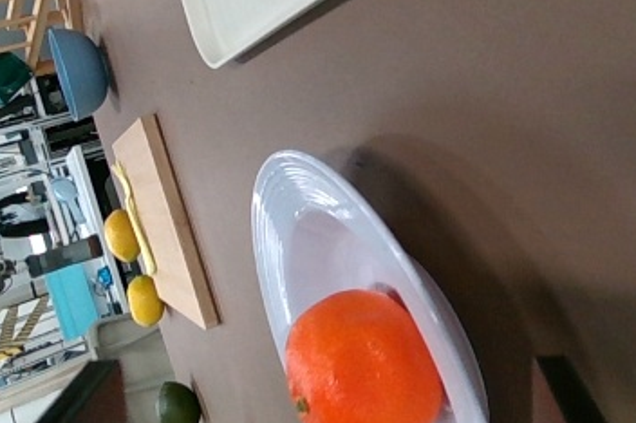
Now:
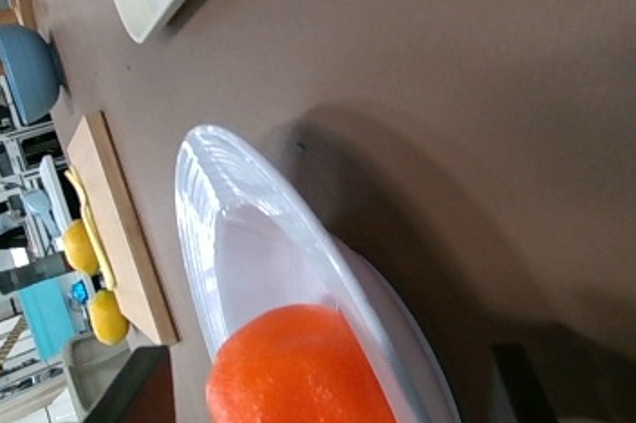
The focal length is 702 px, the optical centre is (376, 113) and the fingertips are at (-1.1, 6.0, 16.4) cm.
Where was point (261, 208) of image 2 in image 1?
[333, 215]
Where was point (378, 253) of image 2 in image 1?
[419, 252]
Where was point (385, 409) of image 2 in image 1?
[430, 368]
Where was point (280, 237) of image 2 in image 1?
[344, 238]
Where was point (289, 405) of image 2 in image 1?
[354, 364]
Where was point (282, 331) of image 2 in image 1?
[346, 309]
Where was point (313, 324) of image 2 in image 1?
[371, 304]
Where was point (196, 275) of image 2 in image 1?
[265, 265]
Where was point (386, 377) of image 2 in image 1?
[434, 344]
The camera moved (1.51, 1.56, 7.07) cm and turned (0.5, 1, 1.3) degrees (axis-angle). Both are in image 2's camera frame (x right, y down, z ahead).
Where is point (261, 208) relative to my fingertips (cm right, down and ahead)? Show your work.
Same point in image 1: (333, 215)
Lens distortion: small
Without the rotation = (333, 215) rotated by (-0.5, -1, -1.3) degrees = (323, 222)
Parallax in x = 323 − 261 = 62 px
Pixels from centre = 323 − 376 = -53 px
Depth = (focal length × move right − pixels from centre × move ahead) ÷ parallax = (702 × 1.51 − (-53) × 7.07) ÷ 62 = (1060.02 − (-374.71)) ÷ 62 = 1434.73 ÷ 62 = 23.1 cm
Right of the camera = (x − centre x) × depth ÷ focal length = (261 − 376) × 23.1 ÷ 702 = -3.8 cm
Down from the camera = (y − centre y) × depth ÷ focal length = (208 − 113) × 23.1 ÷ 702 = 3.1 cm
Offset = (right, down, depth) − fingertips = (-3.8, 3.1, 23.1) − (-1.1, 6.0, 16.4) = (-2.7, -2.9, 6.7) cm
Between the fingers? no
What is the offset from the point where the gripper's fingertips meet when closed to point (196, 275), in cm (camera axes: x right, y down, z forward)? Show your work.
Same point in image 1: (265, 265)
Lens distortion: small
Without the rotation = (265, 265) rotated by (-0.5, -1, -1.3) degrees = (256, 275)
Parallax in x = 256 − 196 = 60 px
Pixels from centre = 256 − 376 = -120 px
Depth = (focal length × move right − pixels from centre × move ahead) ÷ parallax = (702 × 1.51 − (-120) × 7.07) ÷ 60 = (1060.02 − (-848.4)) ÷ 60 = 1908.42 ÷ 60 = 31.8 cm
Right of the camera = (x − centre x) × depth ÷ focal length = (196 − 376) × 31.8 ÷ 702 = -8.2 cm
Down from the camera = (y − centre y) × depth ÷ focal length = (275 − 113) × 31.8 ÷ 702 = 7.3 cm
Offset = (right, down, depth) − fingertips = (-8.2, 7.3, 31.8) − (-1.1, 6.0, 16.4) = (-7.1, 1.3, 15.4) cm
Between the fingers? no
